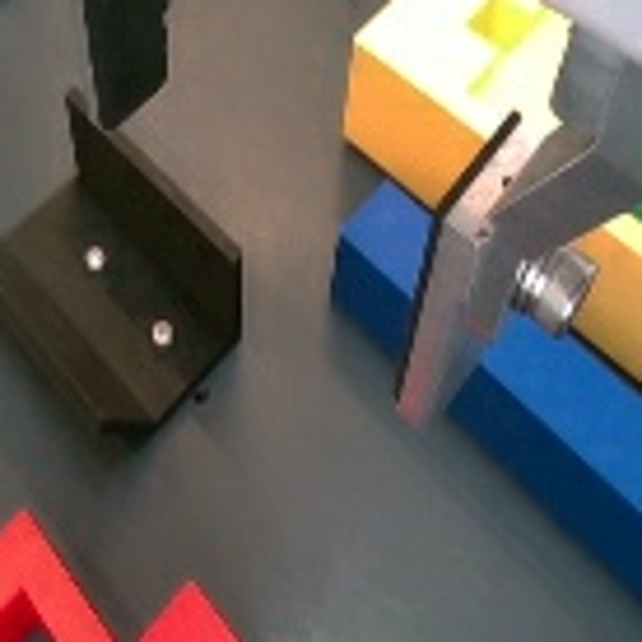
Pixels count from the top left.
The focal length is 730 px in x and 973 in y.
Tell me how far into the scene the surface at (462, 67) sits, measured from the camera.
The camera is 38.2 cm from the surface at (462, 67).

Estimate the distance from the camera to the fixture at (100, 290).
The camera is 35.4 cm from the fixture at (100, 290).

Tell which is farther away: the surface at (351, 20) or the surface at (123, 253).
Farther: the surface at (351, 20)

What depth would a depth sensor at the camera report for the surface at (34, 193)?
38.6 cm or so.

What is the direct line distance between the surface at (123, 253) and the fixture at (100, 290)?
Around 2.1 cm, point to point.

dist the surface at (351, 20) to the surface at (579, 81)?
My estimate is 40.4 cm.

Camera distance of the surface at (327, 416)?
Close to 34.2 cm.

